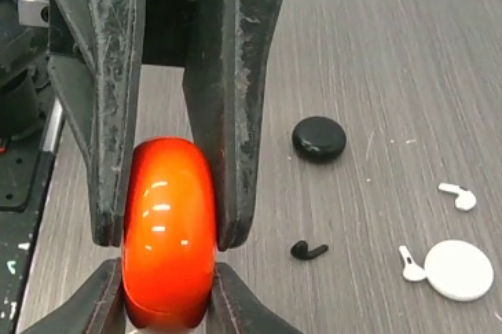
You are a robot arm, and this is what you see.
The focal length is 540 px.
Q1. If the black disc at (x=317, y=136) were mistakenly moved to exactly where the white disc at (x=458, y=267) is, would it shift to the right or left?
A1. right

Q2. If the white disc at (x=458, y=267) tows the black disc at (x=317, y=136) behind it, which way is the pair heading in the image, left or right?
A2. right

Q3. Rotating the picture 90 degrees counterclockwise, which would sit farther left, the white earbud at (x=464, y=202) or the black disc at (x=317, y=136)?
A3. the black disc

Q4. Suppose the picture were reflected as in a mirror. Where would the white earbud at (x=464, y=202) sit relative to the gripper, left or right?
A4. left

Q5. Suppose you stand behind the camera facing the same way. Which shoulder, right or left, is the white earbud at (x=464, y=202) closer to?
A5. right

